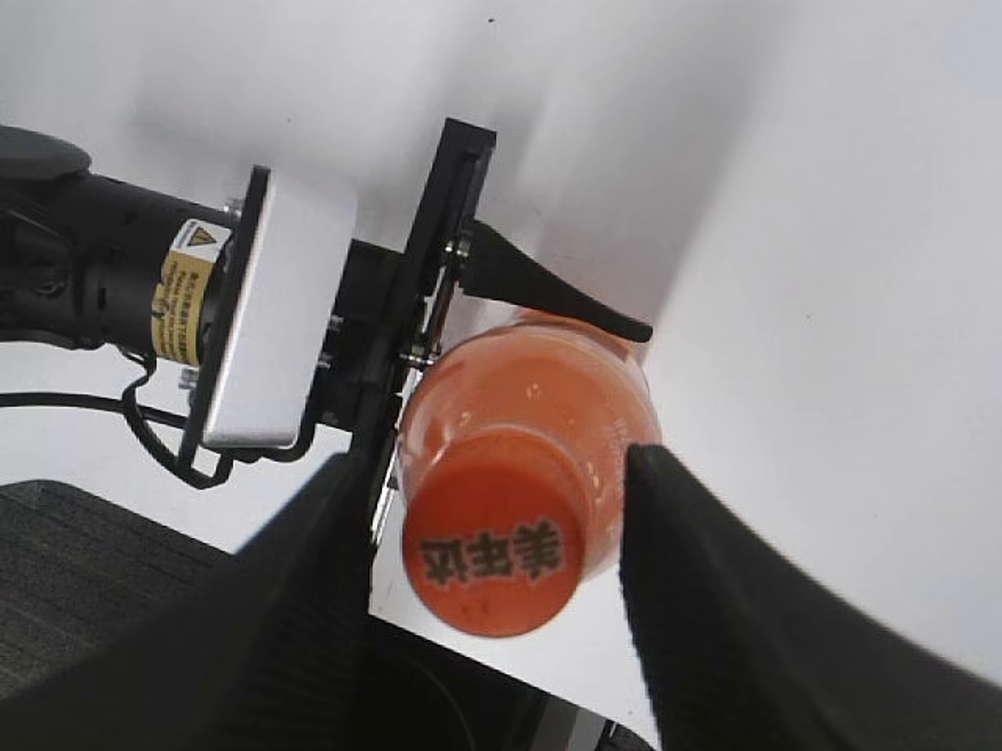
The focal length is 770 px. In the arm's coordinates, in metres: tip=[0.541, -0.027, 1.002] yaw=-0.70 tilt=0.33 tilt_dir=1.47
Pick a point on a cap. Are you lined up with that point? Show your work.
Cap: at (493, 551)
Where the gripper would land: (497, 507)
Gap right in the picture ≈ 0.000 m
Gap up in the picture ≈ -0.005 m
Picture right, in the arm's axes = (cos(yaw), sin(yaw)) = (cos(-0.70), sin(-0.70)) = (0.765, -0.644)
Picture up, in the arm's axes = (-sin(yaw), cos(yaw)) = (0.644, 0.765)
Move = gap right * picture right + gap up * picture up = 0.000 * (0.765, -0.644) + (-0.005) * (0.644, 0.765) = (-0.003, -0.004) m
New position = tip + move = (0.541, -0.027) + (-0.003, -0.004) = (0.538, -0.031) m
Length of the move = sqrt((-0.003)^2 + (-0.004)^2) = 0.005 m
Lined up (within 0.02 m)? 0.005 < 0.02, so yes
